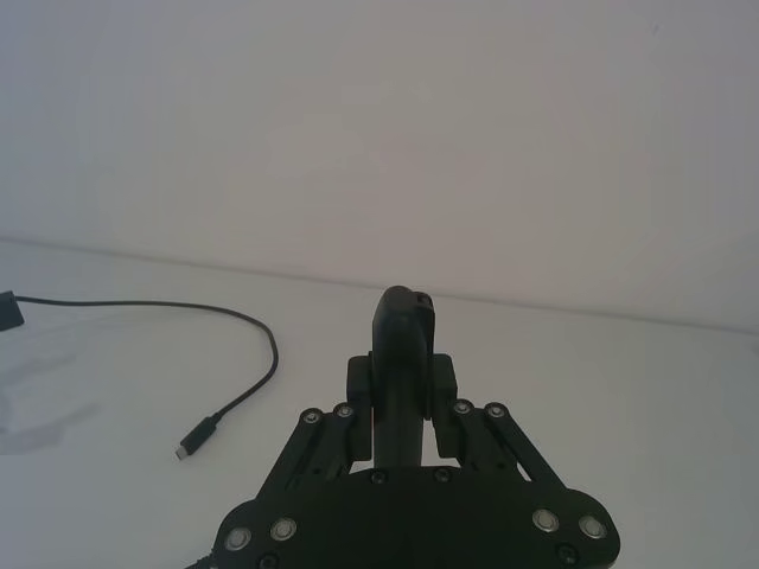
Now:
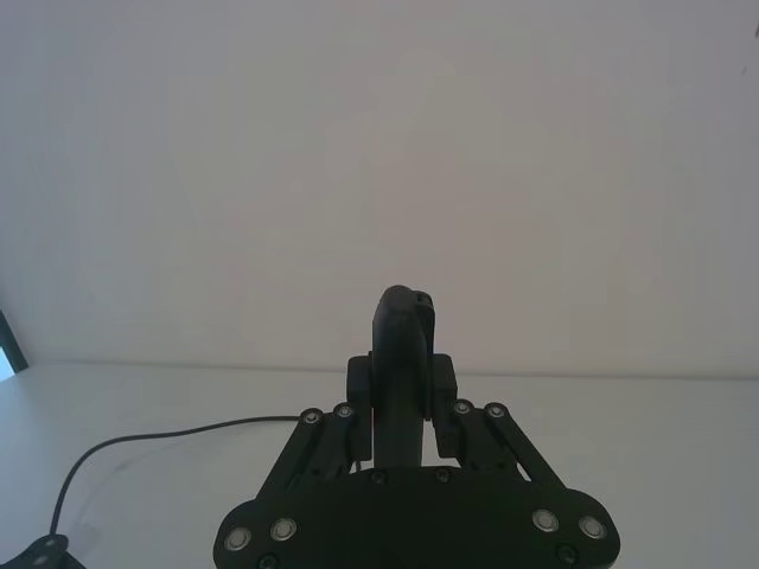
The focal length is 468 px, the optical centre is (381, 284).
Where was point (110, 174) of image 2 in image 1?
[32, 23]
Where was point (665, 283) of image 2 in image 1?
[566, 219]
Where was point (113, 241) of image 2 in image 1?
[31, 101]
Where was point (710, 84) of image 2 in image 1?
[632, 34]
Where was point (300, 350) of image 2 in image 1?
[223, 244]
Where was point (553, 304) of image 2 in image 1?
[466, 226]
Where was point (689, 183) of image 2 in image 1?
[600, 126]
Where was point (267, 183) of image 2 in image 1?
[206, 63]
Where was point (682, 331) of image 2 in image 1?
[573, 266]
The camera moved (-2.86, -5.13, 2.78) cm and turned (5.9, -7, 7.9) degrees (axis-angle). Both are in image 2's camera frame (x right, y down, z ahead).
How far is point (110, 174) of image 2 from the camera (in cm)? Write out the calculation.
Match in image 1: (32, 23)
Lens distortion: small
With the camera's turn undone = (32, 23) rotated by (-5.9, 7, -7.9) degrees = (101, 140)
Shift in y = 140 - 174 = -34 px
Pixels from centre = 140 - 284 = -144 px
Depth = (focal length * move down - pixels from centre * move ahead) / shift = (468 * (-5.13) - (-144) * 2.78) / (-34) = (-2400.84 - (-400.32)) / (-34) = -2000.52 / (-34) = 58.8 cm
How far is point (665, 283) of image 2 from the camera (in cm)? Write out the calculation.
Match in image 1: (566, 219)
Lens distortion: small
With the camera's turn undone = (566, 219) rotated by (-5.9, 7, -7.9) degrees = (625, 235)
Shift in y = 235 - 283 = -48 px
Pixels from centre = 235 - 284 = -49 px
Depth = (focal length * move down - pixels from centre * move ahead) / shift = (468 * (-5.13) - (-49) * 2.78) / (-48) = (-2400.84 - (-136.22)) / (-48) = -2264.62 / (-48) = 47.2 cm
